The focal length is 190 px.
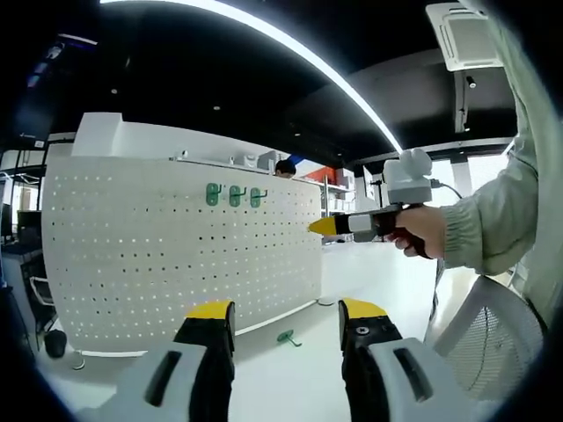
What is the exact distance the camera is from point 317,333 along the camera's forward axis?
1.180 feet

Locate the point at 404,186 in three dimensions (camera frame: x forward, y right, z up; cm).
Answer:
(19.7, 14.9, 3.6)

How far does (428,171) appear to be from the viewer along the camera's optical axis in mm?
187

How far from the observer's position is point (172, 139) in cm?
235.0

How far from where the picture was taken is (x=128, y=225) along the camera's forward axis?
22.9 centimetres

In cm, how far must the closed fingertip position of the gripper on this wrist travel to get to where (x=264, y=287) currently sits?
31.9

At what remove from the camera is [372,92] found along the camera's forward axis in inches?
87.21

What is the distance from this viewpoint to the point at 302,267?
50.8cm

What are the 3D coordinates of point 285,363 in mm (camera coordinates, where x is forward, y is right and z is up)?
(259, 1, -268)

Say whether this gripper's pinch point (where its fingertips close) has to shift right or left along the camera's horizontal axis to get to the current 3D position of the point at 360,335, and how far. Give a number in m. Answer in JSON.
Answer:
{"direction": "right", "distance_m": 0.038}

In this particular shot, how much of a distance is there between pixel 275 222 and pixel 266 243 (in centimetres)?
5.5

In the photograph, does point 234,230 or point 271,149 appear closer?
point 234,230

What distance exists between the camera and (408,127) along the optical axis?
3012 millimetres

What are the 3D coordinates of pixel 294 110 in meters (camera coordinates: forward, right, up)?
(2.756, 0.157, 1.747)

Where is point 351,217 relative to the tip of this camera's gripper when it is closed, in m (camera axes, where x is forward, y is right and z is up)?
(0.107, 0.089, 0.047)

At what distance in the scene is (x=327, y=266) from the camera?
3.337 ft

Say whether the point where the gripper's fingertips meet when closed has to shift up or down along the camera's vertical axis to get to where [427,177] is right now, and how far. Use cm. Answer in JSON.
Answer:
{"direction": "up", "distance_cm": 10.2}

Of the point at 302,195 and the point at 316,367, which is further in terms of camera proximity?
the point at 302,195

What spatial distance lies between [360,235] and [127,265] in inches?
14.65

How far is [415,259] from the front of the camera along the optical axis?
2.991 feet

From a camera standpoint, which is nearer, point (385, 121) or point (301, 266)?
point (301, 266)

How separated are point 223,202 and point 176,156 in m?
2.077

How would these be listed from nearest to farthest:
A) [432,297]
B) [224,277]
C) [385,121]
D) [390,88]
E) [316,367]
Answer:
[316,367], [224,277], [432,297], [390,88], [385,121]

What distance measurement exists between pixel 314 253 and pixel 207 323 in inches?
19.30

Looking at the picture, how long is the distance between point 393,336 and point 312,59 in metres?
2.033

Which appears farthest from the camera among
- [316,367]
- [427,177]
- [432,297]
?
[432,297]

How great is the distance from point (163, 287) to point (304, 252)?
1.228 ft
